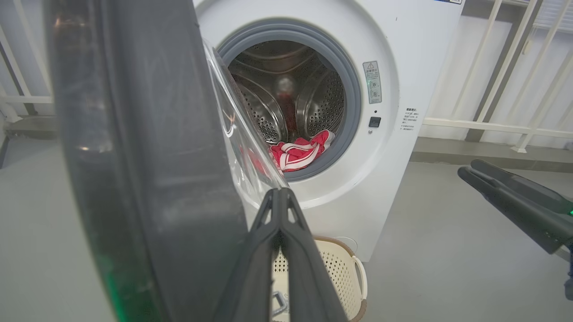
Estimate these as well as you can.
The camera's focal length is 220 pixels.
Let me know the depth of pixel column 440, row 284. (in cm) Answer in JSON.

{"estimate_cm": 65.8}

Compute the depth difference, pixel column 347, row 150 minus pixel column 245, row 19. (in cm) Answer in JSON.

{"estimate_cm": 12.9}

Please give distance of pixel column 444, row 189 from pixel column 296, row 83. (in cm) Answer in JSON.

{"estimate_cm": 94.3}

